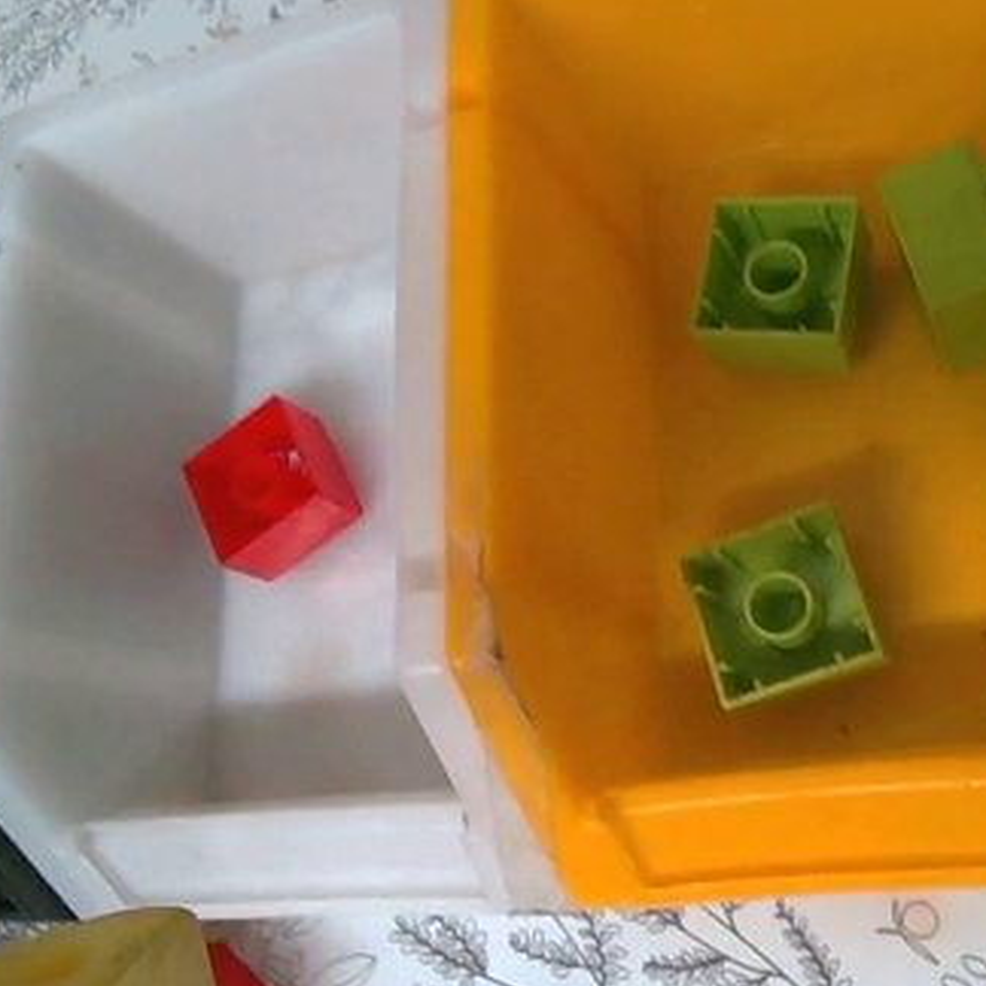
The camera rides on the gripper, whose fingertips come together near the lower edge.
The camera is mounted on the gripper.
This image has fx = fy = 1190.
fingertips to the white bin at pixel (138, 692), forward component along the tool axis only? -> About 16.4 centimetres
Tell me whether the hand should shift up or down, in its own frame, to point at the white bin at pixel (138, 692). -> Down
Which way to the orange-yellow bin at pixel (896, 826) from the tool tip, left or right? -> Right
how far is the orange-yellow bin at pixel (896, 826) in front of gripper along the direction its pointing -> About 8.5 centimetres
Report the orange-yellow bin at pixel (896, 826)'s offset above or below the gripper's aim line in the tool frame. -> Down 5.9 centimetres
